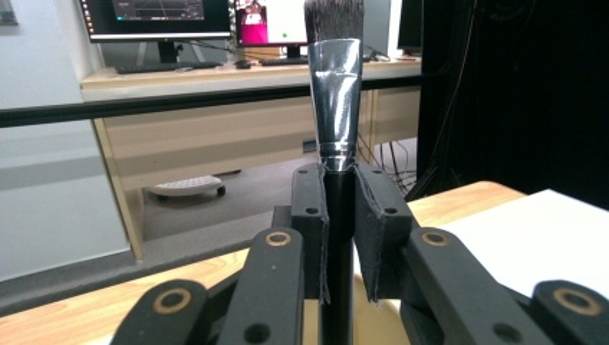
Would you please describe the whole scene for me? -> In the foreground, a black gripper holds a brush with dark bristles, a shiny silver metal collar and a black handle. Below it is a light wooden surface with a white sheet or board on the right. Behind it, a desk holds computer monitors, with a dark bar running across the view and a black area on the right.
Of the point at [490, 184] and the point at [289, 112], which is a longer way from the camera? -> That would be the point at [289, 112].
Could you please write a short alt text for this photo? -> A black robotic gripper holds a brush upright in front of a desk with computer monitors.
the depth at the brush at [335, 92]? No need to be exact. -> It's 0.1m away.
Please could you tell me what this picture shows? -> The picture shows a brush held bristles-up between the jaws of a black gripper, in a room with a desk and computer screens in the background.
